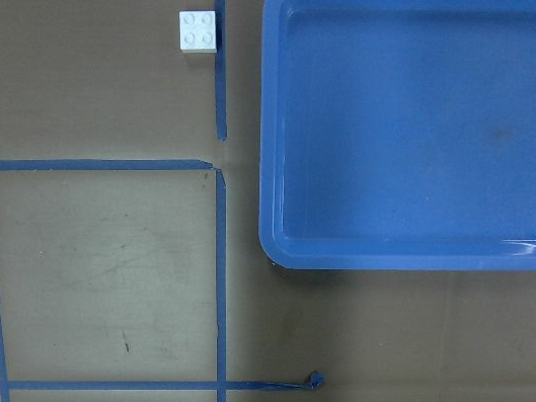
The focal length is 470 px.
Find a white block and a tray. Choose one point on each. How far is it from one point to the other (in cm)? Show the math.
White block: at (196, 24), depth ≈ 42.2 cm
Tray: at (407, 137), depth ≈ 46.0 cm
Offset in the image plane ≈ 22.4 cm
Depth offset = 46.0 - 42.2 = 3.8 cm
Straight-line distance = √(offset in the image plane² + depth offset²) = √(22.4² + 3.8²) = 22.7 cm
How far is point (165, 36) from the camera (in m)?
0.44
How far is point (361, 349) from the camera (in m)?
0.51
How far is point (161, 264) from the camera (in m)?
0.49
